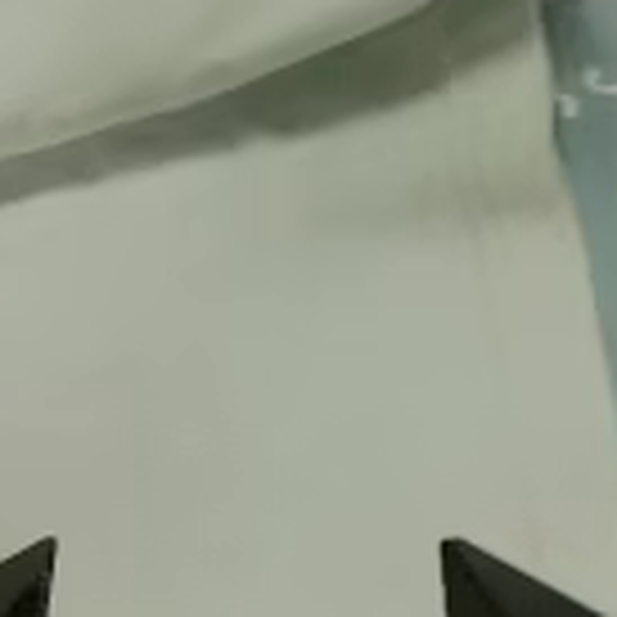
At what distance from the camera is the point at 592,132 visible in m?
0.22

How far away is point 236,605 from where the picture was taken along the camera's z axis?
1.004 feet

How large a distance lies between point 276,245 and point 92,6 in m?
0.08

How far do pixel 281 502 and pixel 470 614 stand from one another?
115mm

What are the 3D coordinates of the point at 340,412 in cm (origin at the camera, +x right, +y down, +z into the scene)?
(0.8, 2.7, 26.9)

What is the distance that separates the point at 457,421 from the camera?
0.834 feet

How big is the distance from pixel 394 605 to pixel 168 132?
0.14 metres

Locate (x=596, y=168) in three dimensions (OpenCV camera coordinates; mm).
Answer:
(60, -29, 222)

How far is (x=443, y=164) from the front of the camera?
0.24 m

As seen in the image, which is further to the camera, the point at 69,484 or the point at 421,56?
the point at 69,484

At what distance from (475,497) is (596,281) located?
0.06m

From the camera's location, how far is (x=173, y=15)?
0.26 m

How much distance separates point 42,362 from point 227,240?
3.23 inches

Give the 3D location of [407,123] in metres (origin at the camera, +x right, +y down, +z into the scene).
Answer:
(0.022, -0.042, 0.238)

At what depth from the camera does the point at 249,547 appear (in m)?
0.30

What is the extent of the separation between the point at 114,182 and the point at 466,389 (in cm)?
11.0

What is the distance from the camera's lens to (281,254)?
0.26m

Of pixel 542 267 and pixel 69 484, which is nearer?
pixel 542 267

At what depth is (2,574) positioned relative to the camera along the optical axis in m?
0.17

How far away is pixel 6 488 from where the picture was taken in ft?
1.11
